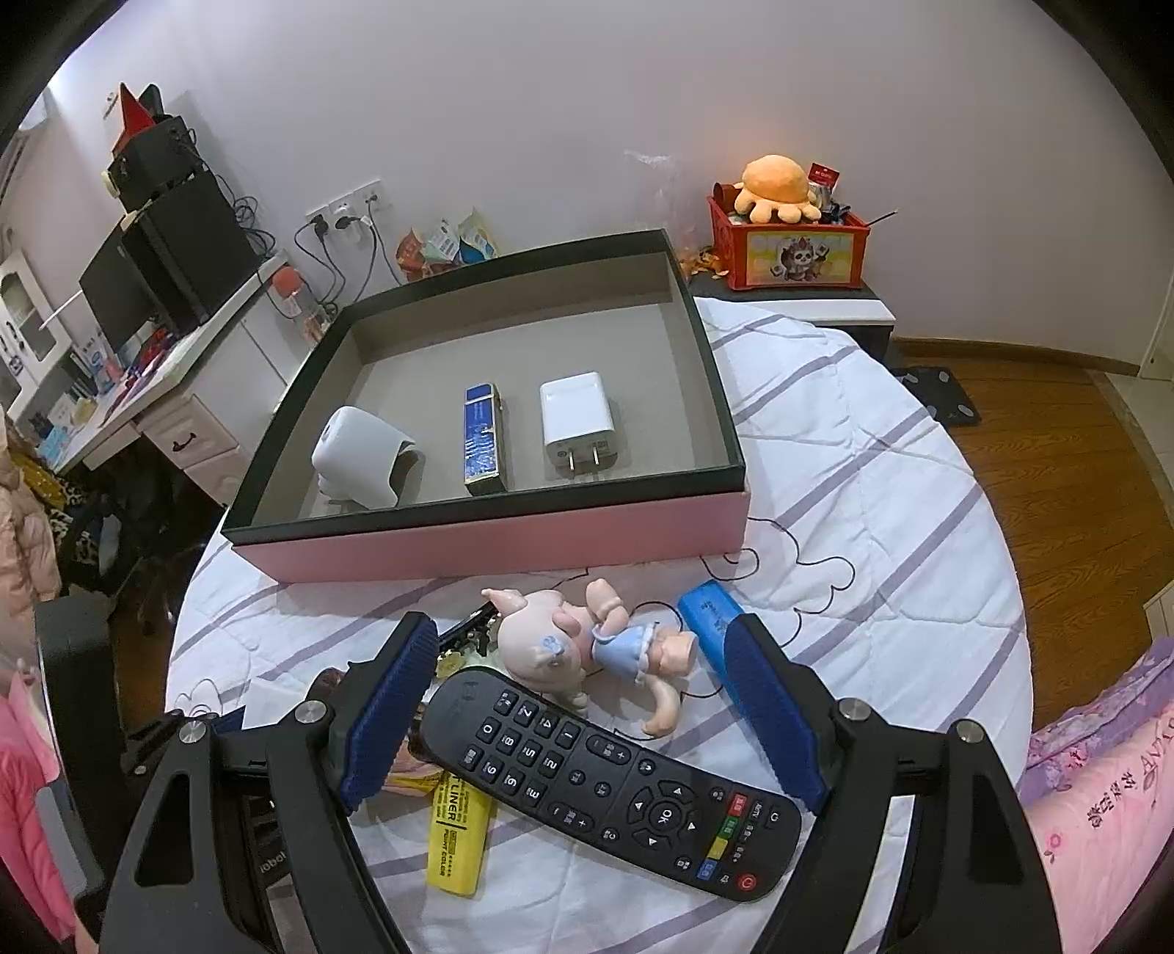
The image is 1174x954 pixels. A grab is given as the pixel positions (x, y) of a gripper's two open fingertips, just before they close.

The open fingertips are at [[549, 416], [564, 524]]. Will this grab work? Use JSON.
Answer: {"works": false, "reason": "finger_hits_object"}

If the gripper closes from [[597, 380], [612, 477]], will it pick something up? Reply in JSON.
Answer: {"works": true}

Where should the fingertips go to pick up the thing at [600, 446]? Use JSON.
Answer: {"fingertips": [[531, 442], [631, 418]]}

